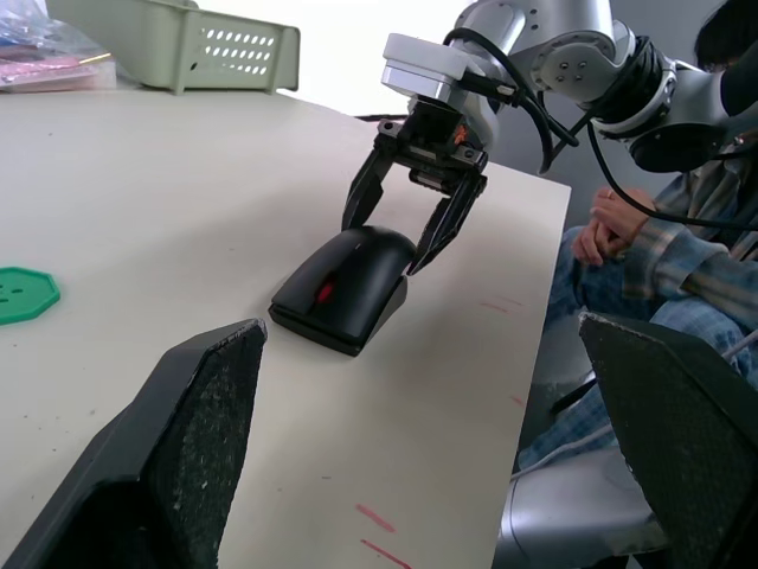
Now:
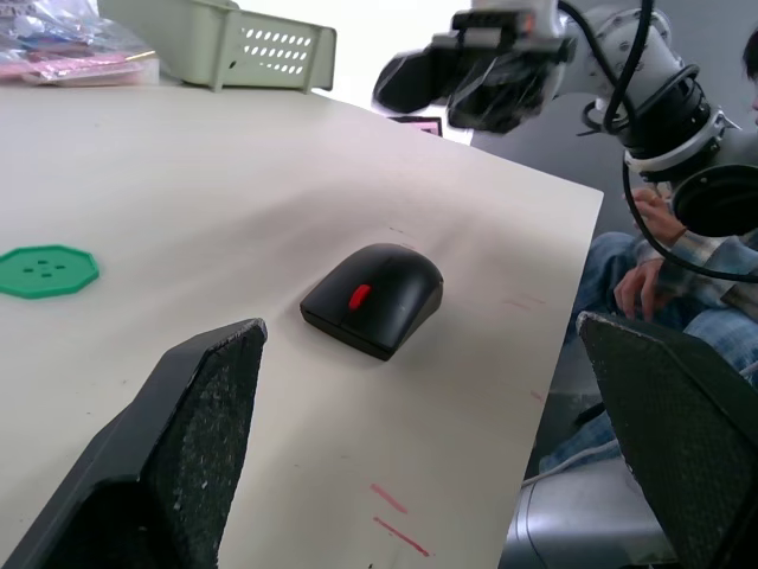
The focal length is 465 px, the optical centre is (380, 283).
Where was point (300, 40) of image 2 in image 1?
[262, 40]
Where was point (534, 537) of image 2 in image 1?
[519, 534]
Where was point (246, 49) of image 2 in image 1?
[208, 50]
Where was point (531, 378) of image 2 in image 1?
[511, 381]
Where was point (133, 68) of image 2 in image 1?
[87, 71]
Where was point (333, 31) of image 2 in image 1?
[296, 30]
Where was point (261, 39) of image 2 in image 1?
[222, 40]
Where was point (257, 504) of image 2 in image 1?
[239, 534]
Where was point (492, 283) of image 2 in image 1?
[467, 285]
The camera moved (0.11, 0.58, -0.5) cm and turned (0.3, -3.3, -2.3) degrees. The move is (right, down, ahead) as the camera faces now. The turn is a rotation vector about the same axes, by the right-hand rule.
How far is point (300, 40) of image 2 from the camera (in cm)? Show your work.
Same point in image 1: (262, 40)
Lens distortion: small
Without the rotation = (262, 40) rotated by (-0.3, 3.3, 2.3) degrees = (300, 42)
Parallax in y = 42 − 40 = 2 px, too small to triangulate
Depth by eye ≈ 76.6 cm
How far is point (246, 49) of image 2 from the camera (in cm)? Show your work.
Same point in image 1: (208, 50)
Lens distortion: small
Without the rotation = (208, 50) rotated by (-0.3, 3.3, 2.3) degrees = (247, 51)
Parallax in y = 51 − 49 = 2 px, too small to triangulate
Depth by eye ≈ 68.7 cm
